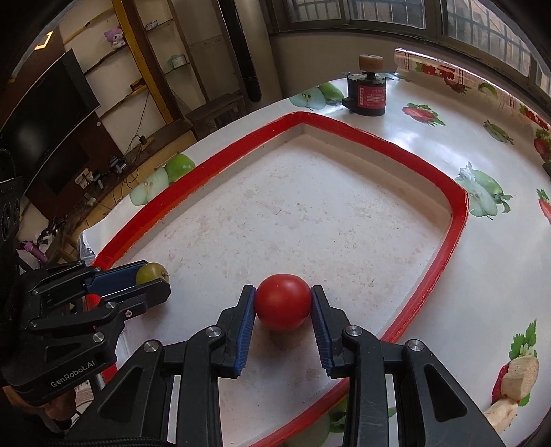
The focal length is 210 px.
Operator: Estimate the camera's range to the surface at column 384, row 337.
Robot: 0.10 metres.
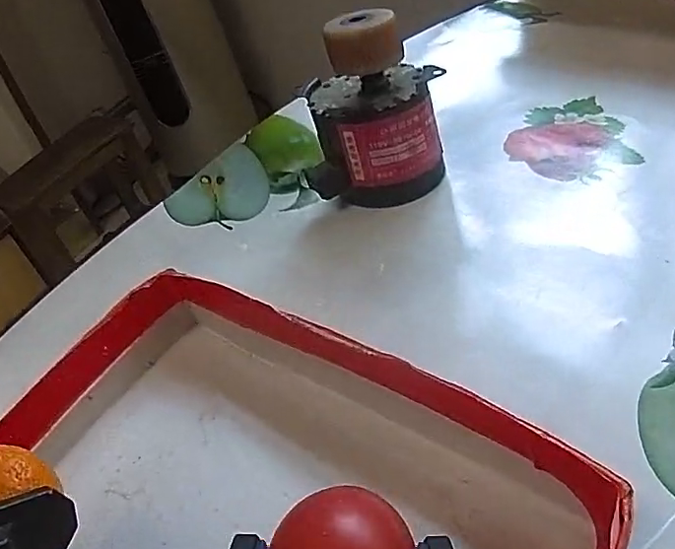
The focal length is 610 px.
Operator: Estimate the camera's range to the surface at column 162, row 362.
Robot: 0.25 metres.
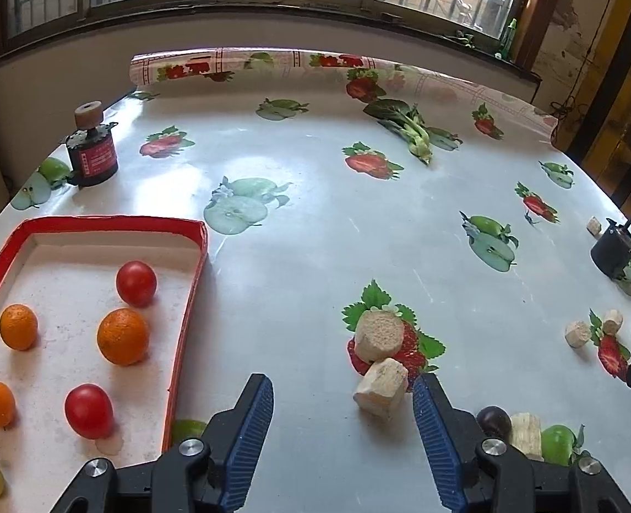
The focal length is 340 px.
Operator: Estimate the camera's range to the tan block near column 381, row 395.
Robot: 0.18 metres.
